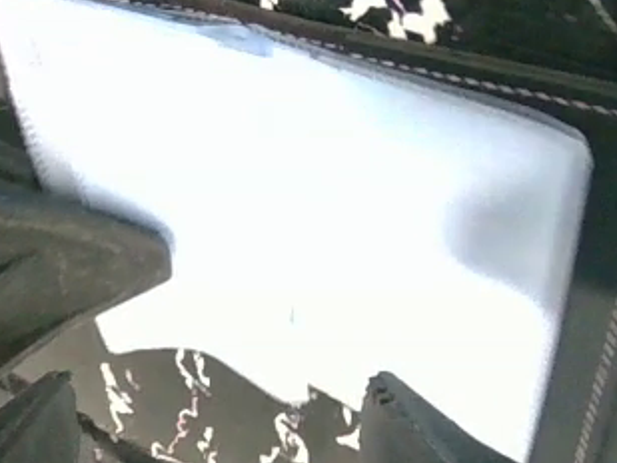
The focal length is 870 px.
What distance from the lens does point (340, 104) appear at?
161mm

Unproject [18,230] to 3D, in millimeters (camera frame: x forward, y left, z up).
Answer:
(171, 59, 0)

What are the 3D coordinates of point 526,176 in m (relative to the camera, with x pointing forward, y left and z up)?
(0.153, -0.037, 0.009)

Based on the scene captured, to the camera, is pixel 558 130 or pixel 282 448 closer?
pixel 558 130

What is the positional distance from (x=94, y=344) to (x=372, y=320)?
132 millimetres

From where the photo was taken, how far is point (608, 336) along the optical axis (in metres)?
0.170

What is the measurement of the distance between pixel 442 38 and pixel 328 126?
0.090 ft

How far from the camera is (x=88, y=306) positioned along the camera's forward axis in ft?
0.639

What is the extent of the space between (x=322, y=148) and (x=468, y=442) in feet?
0.248

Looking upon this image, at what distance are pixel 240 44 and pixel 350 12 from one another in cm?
2.2

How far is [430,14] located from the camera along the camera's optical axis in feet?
0.488

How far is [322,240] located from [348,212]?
11 mm

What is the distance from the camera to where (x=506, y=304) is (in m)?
0.171

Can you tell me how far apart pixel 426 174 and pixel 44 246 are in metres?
0.079

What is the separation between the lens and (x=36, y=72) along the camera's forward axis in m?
0.199

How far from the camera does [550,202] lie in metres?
0.154

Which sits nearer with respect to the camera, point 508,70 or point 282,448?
point 508,70

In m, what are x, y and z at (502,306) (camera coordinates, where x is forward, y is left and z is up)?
(0.172, -0.037, -0.015)

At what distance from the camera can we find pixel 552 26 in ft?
0.457

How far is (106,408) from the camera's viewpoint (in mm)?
317
